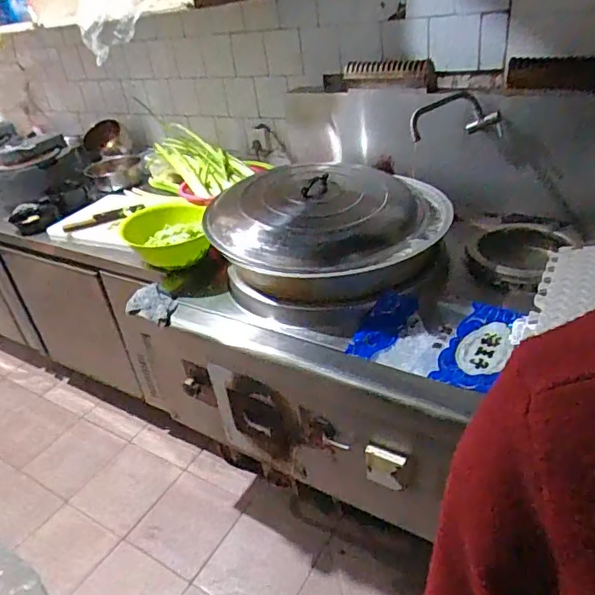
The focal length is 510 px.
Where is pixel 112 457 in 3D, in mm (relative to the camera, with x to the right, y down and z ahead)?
(-754, 653, 2074)

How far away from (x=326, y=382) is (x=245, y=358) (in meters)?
0.232

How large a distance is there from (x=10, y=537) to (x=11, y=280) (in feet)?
3.439

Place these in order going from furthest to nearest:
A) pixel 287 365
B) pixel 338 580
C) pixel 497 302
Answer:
pixel 338 580 > pixel 497 302 > pixel 287 365

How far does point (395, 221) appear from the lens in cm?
143.2

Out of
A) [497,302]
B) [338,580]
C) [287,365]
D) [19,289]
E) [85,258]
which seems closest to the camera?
[287,365]

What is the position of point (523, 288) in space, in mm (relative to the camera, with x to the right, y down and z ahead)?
(580, -23, 1300)

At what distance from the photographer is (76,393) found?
2.475 m

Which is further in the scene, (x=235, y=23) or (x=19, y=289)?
(x=19, y=289)

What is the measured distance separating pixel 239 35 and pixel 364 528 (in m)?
1.959

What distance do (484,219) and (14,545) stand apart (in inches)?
74.64

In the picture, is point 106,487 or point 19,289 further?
point 19,289

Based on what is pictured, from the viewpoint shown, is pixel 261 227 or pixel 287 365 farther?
pixel 261 227

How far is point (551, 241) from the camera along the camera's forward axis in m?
1.409

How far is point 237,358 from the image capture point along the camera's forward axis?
1242mm

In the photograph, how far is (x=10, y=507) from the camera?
1.848 metres

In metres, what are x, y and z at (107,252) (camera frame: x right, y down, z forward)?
(-0.641, -0.151, 1.715)

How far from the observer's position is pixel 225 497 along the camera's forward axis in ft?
6.013

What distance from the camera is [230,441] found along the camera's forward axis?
1.492m

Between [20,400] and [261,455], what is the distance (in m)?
1.539

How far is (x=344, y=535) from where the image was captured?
5.331 ft

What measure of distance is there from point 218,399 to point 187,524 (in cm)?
62.8

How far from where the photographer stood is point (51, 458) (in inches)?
80.99
